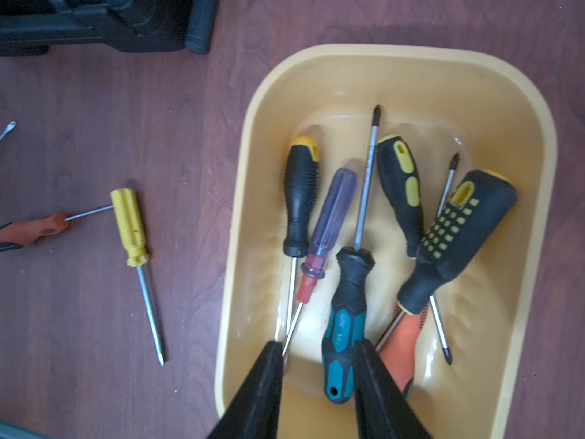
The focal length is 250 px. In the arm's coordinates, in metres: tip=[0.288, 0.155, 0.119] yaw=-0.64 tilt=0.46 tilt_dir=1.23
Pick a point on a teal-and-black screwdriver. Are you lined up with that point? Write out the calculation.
Teal-and-black screwdriver: pixel (347, 304)
Where the gripper would land: (338, 286)
Error right in the picture ≈ 0.007 m
Error up in the picture ≈ -0.011 m
Picture right, in the arm's axes = (cos(yaw), sin(yaw)) = (cos(-0.64), sin(-0.64)) = (0.802, -0.597)
Picture up, in the arm's axes = (-sin(yaw), cos(yaw)) = (0.597, 0.802)
Move = error right × picture right + error up × picture up = 0.007 × (0.802, -0.597) + (-0.011) × (0.597, 0.802) = (-0.001, -0.013) m
Target = tip + move = (0.288, 0.155) + (-0.001, -0.013) = (0.287, 0.142) m
Distance to move = √((-0.001)² + (-0.013)²) = 0.013 m
Lined up (within 0.02 m)? 0.013 < 0.02, so yes
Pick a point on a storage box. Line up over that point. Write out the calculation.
Storage box: pixel (243, 213)
Where the gripper would land: (338, 286)
Error right in the picture ≈ -0.055 m
Error up in the picture ≈ 0.050 m
Picture right, in the arm's axes = (cos(yaw), sin(yaw)) = (cos(-0.64), sin(-0.64)) = (0.802, -0.597)
Picture up, in the arm's axes = (-sin(yaw), cos(yaw)) = (0.597, 0.802)
Move = error right × picture right + error up × picture up = -0.055 × (0.802, -0.597) + 0.050 × (0.597, 0.802) = (-0.014, 0.073) m
Target = tip + move = (0.288, 0.155) + (-0.014, 0.073) = (0.274, 0.228) m
Distance to move = √((-0.014)² + 0.073²) = 0.074 m
Lined up before moving (within 0.02 m)? 0.074 ≥ 0.02, so no
